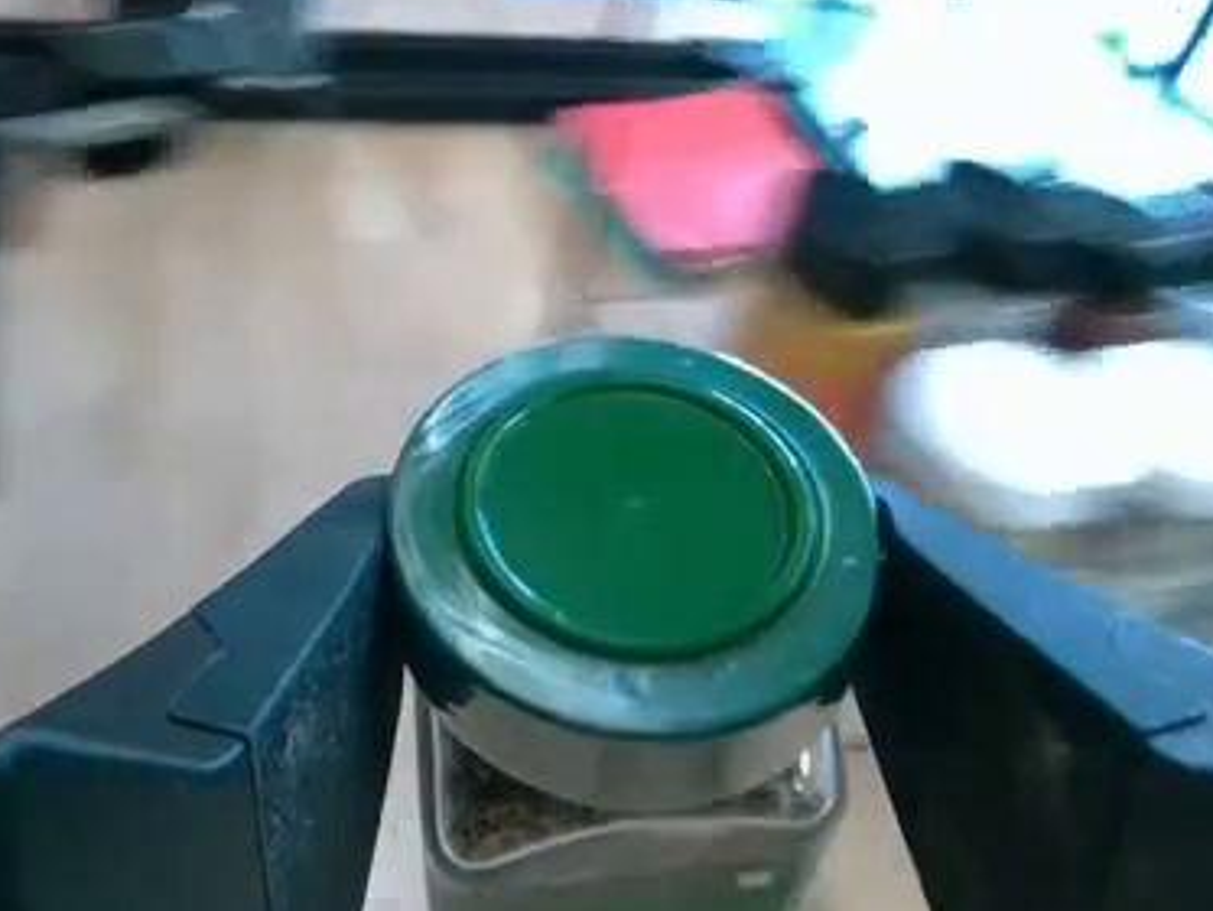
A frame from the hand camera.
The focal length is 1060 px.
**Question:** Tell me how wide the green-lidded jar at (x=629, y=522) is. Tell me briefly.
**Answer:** A grasp on the green-lidded jar at (x=629, y=522) requires a jaw opening of about 39mm.

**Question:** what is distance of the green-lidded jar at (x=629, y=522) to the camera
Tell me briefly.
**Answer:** From where the picture was taken, the green-lidded jar at (x=629, y=522) is about 91mm away.

